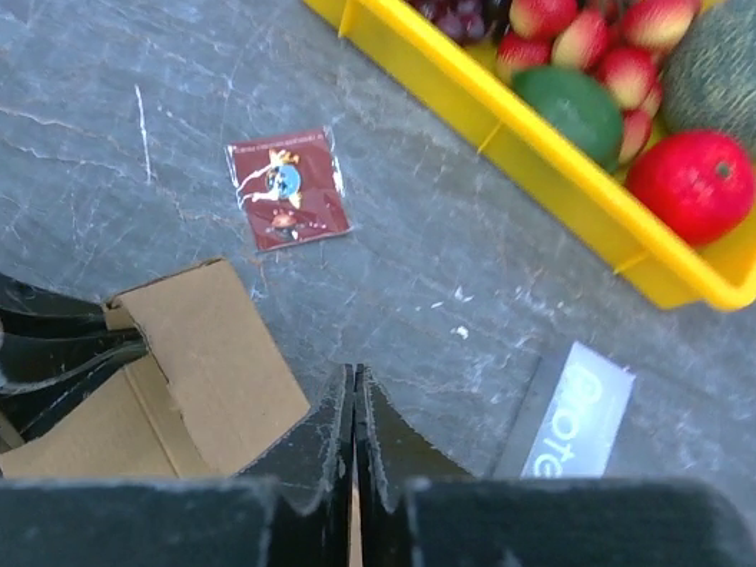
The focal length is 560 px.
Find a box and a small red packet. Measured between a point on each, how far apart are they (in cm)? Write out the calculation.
Box: at (725, 275), depth ≈ 34.9 cm
Small red packet: at (285, 176), depth ≈ 34.5 cm
Difference in the image plane ≈ 28.2 cm
Depth difference = 34.9 − 34.5 = 0.4 cm
Straight-line distance = √(difference in the image plane² + depth difference²) = √(28.2² + 0.4²) = 28.2 cm
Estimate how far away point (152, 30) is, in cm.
36.2
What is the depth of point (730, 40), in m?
0.348
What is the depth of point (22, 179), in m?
0.317
